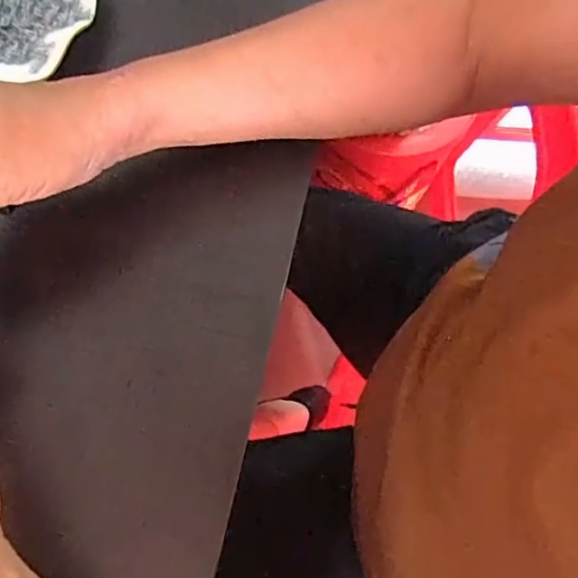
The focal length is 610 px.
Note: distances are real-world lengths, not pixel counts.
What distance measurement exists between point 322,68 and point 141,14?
60.5cm

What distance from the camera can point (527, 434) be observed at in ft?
0.874

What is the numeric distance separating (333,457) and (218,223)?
23.6cm

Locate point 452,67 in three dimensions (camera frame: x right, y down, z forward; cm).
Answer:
(8.6, -11.8, 32.2)

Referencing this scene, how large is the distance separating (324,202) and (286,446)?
0.816ft

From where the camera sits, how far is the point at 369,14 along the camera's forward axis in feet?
1.050

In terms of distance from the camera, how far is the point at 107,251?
0.443 metres

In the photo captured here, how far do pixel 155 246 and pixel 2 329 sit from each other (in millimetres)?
130

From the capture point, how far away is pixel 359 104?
0.328 m

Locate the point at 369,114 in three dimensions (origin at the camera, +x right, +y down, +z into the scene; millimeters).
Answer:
(44, -97, 334)

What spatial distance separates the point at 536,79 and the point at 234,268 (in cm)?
26.1

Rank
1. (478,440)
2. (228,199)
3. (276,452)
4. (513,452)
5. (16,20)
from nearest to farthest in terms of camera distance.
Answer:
(513,452), (478,440), (16,20), (228,199), (276,452)

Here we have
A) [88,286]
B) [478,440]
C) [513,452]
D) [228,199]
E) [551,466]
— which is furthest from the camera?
[228,199]

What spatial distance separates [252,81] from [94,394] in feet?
0.794

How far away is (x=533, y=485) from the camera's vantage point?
24.8 centimetres

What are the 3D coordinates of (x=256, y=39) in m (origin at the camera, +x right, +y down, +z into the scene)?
(-0.017, -0.130, 0.310)

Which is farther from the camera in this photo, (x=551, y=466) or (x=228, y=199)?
(x=228, y=199)

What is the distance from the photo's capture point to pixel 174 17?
0.818 meters

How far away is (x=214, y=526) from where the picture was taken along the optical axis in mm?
432

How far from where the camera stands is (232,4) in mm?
803

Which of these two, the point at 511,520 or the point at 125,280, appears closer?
the point at 511,520

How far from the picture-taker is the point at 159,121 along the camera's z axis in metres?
0.290
